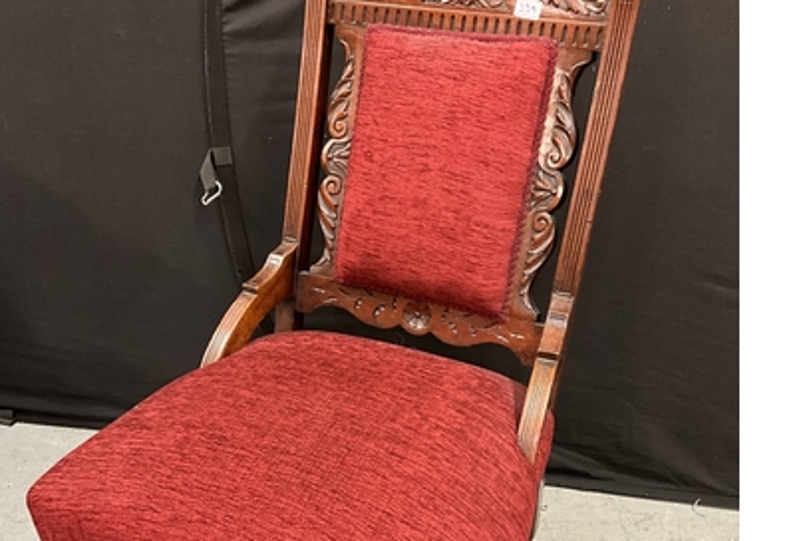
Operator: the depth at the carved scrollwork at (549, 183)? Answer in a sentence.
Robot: I'd say 155cm.
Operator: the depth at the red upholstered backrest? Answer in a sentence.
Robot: I'd say 157cm.
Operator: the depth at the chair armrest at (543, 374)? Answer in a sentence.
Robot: I'd say 152cm.
